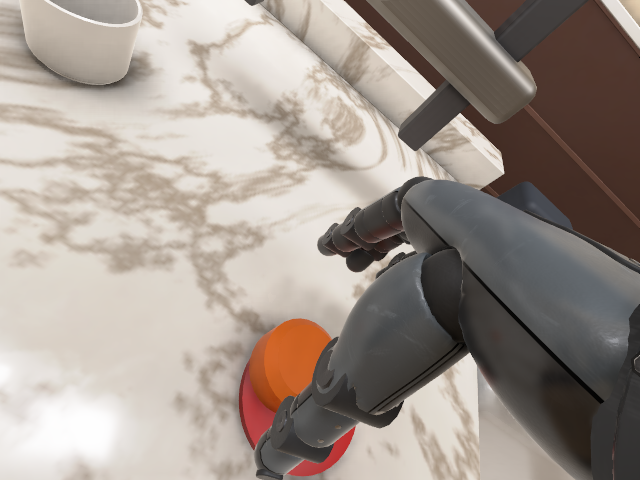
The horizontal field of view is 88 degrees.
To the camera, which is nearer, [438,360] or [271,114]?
[438,360]

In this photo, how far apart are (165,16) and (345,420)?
407mm

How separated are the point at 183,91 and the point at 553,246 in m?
0.324

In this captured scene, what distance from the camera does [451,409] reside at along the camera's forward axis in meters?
0.301

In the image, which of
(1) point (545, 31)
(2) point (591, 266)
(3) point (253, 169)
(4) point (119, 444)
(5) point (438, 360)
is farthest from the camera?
(3) point (253, 169)

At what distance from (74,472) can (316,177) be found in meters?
0.287

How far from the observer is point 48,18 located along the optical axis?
0.678 feet

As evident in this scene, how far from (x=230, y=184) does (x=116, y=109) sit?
100 millimetres

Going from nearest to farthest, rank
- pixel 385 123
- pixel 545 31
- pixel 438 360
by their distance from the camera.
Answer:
pixel 438 360, pixel 545 31, pixel 385 123

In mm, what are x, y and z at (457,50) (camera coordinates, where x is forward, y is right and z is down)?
(231, 96, -132)

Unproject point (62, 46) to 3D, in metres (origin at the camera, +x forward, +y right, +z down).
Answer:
(0.221, -0.172, -0.129)

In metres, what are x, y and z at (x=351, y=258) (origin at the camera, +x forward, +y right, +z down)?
(0.216, 0.021, 0.012)

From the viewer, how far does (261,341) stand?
0.697 ft

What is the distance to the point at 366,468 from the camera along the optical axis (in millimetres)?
229

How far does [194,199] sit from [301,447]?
0.196 m

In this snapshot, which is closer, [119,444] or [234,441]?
[119,444]

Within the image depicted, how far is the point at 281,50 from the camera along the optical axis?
17.34 inches

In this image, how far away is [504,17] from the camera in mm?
559

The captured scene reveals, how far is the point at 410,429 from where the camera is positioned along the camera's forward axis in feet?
0.870

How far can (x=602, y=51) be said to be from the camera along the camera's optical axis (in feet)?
1.808

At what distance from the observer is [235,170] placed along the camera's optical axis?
0.293m

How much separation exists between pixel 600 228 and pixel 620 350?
92.7cm

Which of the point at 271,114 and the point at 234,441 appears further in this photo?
the point at 271,114
